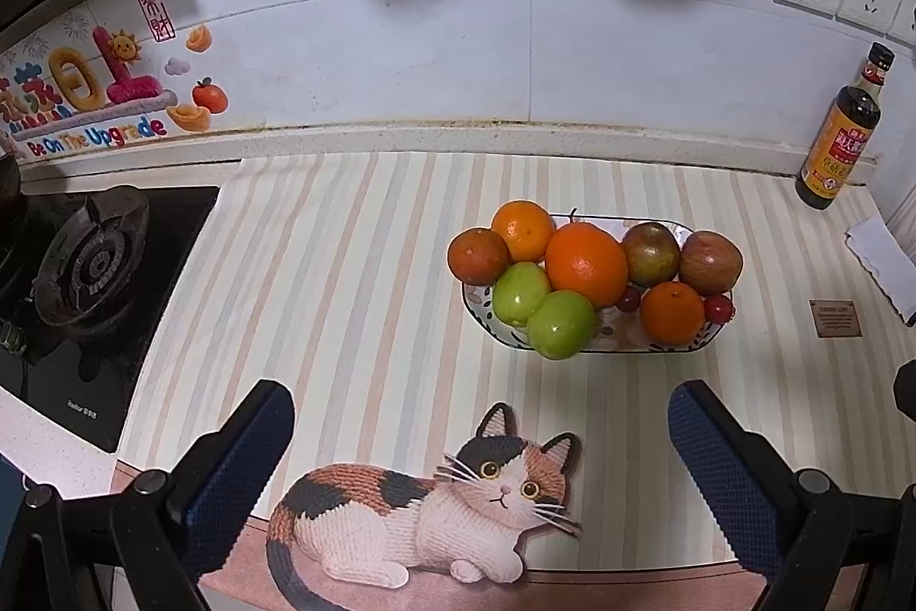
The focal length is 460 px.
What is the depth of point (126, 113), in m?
0.564
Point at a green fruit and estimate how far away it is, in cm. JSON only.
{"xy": [560, 326], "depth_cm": 36.0}
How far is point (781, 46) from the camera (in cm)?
40.1
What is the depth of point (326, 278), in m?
0.487
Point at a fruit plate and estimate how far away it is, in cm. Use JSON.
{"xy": [619, 333], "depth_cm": 41.7}
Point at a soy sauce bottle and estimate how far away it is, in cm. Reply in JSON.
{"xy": [853, 116], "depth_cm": 38.7}
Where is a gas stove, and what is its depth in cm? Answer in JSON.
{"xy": [84, 255], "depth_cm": 50.2}
